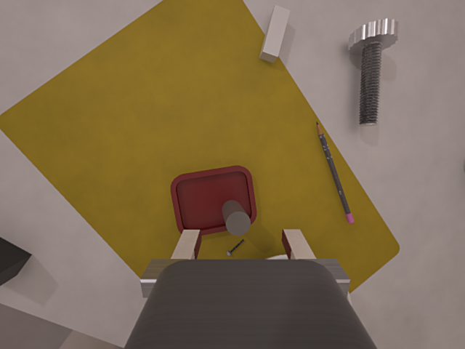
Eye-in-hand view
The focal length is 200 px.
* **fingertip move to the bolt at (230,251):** left 1.1 cm, down 7.6 cm, forward 8.1 cm
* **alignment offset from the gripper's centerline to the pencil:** right 12.4 cm, up 1.5 cm
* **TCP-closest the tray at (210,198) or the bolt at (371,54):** the tray
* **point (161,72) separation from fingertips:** 19.9 cm
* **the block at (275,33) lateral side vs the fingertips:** right
